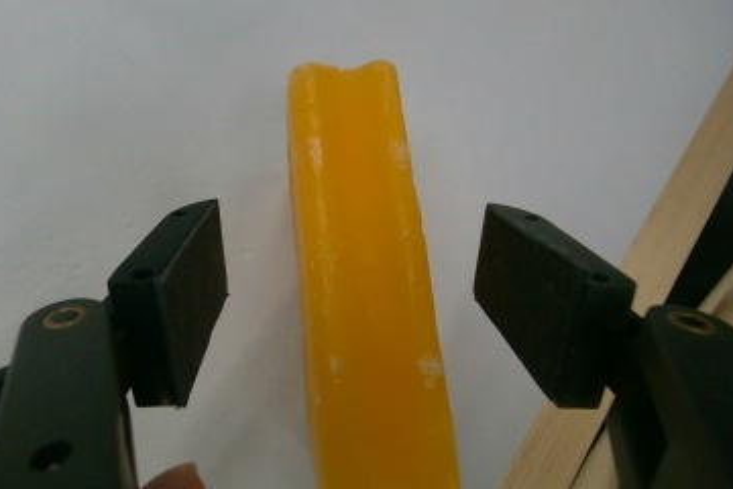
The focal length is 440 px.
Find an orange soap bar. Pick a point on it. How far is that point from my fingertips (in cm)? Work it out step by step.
Where the fingertips would meet: at (361, 252), depth ≈ 11.2 cm
Orange soap bar: at (377, 390), depth ≈ 9.2 cm
Forward = object depth - fingertip depth = 9.2 - 11.2 = -2.0 cm
Right of the fingertips ≈ 0.2 cm
Down from the fingertips ≈ 2.8 cm
Distance = √(forward² + right² + down²) = √((-2.0)² + 0.2² + 2.8²) = 3.4 cm
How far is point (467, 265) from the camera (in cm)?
17.4
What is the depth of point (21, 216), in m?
0.164
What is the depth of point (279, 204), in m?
0.175
